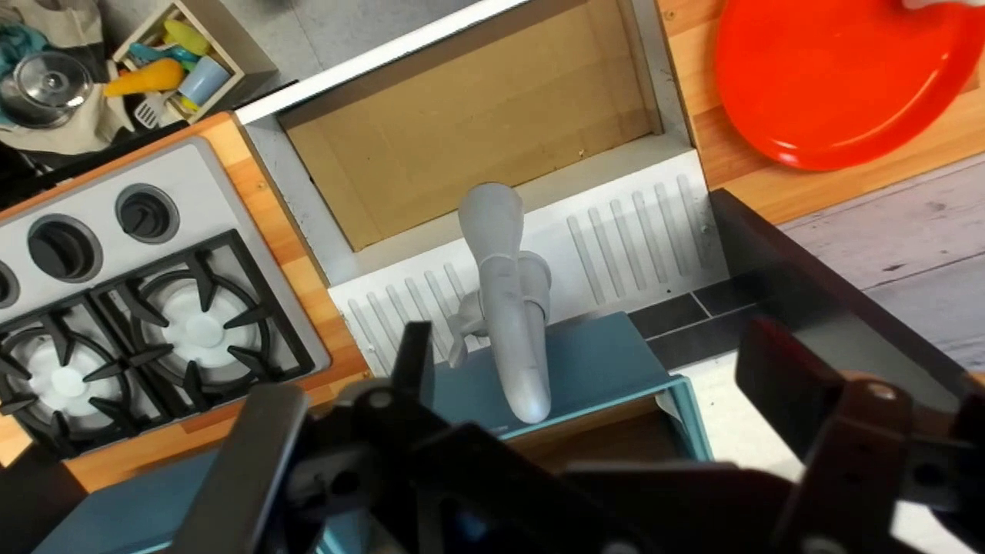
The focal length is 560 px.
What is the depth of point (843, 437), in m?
0.09
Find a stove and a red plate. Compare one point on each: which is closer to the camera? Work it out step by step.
Stove: pixel (155, 322), depth ≈ 48.8 cm
Red plate: pixel (843, 71), depth ≈ 38.7 cm
Depths: 38.7 < 48.8
Closer to the camera: red plate
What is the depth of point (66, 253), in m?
0.46
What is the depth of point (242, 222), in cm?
46.4
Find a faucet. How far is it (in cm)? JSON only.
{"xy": [504, 310], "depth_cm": 24.9}
